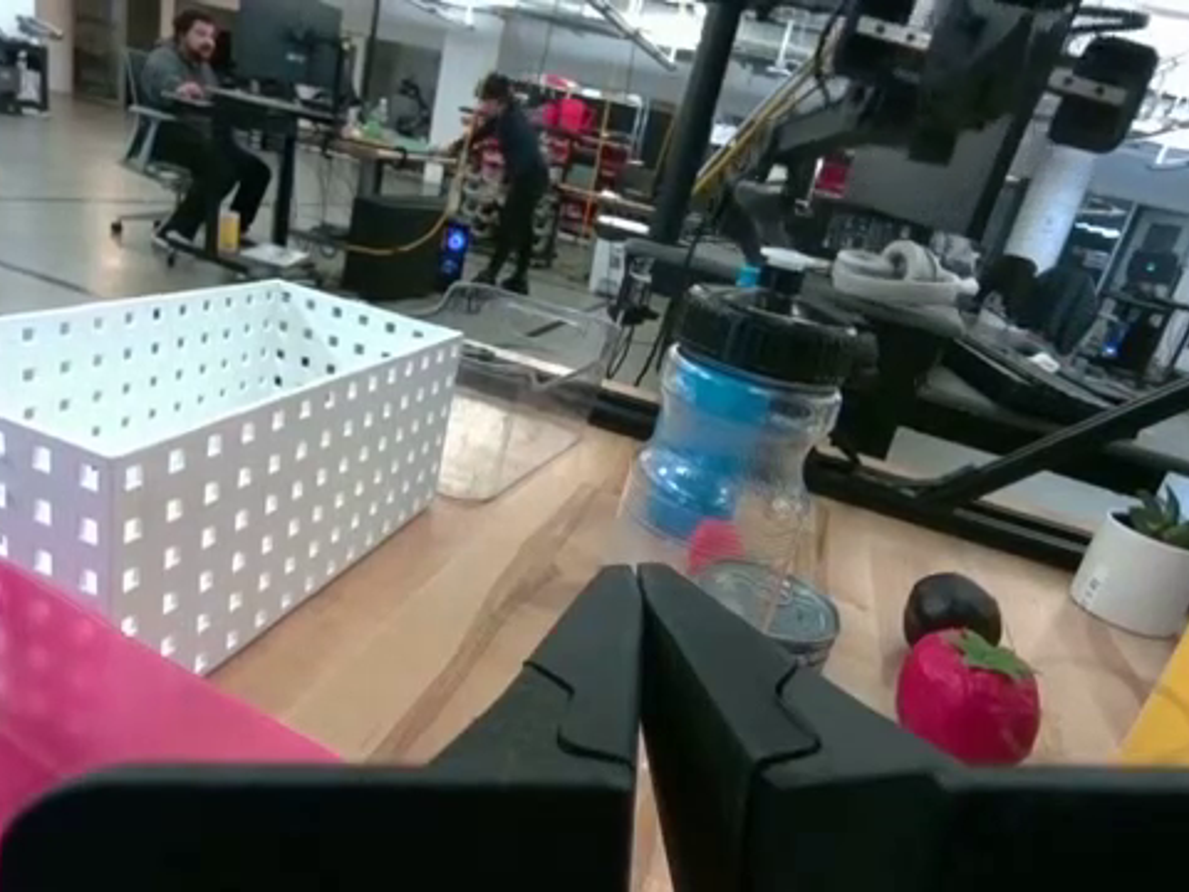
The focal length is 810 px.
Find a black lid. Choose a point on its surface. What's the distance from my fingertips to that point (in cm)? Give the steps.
Where the fingertips would meet: pixel (638, 593), depth ~ 11.0 cm
Black lid: pixel (746, 330), depth ~ 27.9 cm
Ahead = object depth - fingertip depth = 27.9 - 11.0 = 16.9 cm
Right of the fingertips ~ 5.3 cm
Down from the fingertips ~ -6.2 cm
Total distance = sqrt(ahead**2 + right**2 + down**2) = sqrt(16.9**2 + 5.3**2 + (-6.2)**2) = 18.8 cm
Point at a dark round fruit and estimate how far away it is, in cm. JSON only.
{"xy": [949, 603], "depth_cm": 47.8}
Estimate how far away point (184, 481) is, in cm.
29.4
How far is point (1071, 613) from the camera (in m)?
0.615
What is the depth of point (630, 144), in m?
4.473
